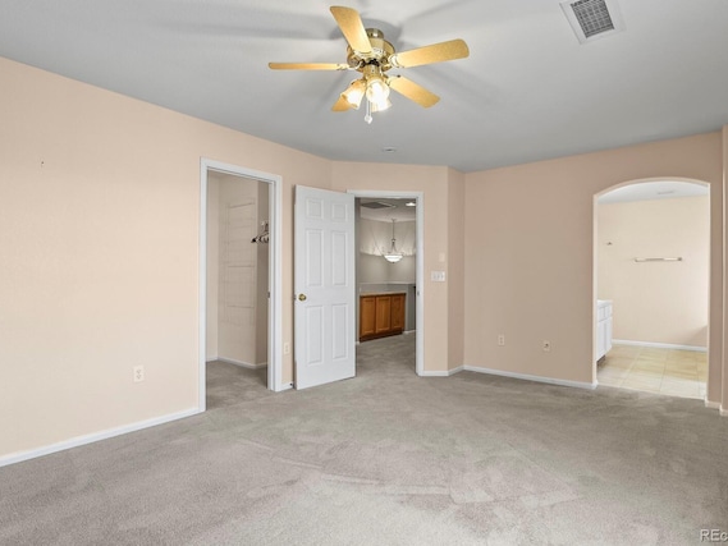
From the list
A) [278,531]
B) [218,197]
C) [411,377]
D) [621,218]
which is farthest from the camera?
[621,218]

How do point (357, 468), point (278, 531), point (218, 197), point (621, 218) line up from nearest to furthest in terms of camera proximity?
point (278, 531), point (357, 468), point (218, 197), point (621, 218)

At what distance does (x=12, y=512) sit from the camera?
2.12 meters

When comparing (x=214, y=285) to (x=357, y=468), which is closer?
(x=357, y=468)

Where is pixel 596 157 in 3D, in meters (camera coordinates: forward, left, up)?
(4.35, -2.41, 1.19)

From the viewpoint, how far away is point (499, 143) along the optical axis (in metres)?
4.12

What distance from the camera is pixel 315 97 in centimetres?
309

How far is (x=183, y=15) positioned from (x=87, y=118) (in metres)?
1.32

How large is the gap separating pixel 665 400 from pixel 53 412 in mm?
4931

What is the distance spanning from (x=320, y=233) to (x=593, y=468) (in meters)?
3.12

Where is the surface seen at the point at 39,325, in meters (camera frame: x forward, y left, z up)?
(2.76, 2.07, -0.33)

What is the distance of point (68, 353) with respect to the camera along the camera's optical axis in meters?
2.88

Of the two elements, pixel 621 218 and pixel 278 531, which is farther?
pixel 621 218

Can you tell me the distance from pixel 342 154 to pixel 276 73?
1842 millimetres

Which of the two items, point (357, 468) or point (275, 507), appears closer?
point (275, 507)

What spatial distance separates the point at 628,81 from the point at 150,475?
382 cm

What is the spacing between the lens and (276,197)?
13.9 ft

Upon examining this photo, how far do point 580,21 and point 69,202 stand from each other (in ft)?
10.6

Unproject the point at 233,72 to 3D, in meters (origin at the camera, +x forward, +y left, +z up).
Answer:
(2.73, 0.83, 1.28)

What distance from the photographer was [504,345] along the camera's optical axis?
499 centimetres

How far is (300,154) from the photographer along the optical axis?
4458 millimetres

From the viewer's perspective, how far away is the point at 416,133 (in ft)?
12.6

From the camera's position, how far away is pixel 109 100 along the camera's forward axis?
10.1 feet
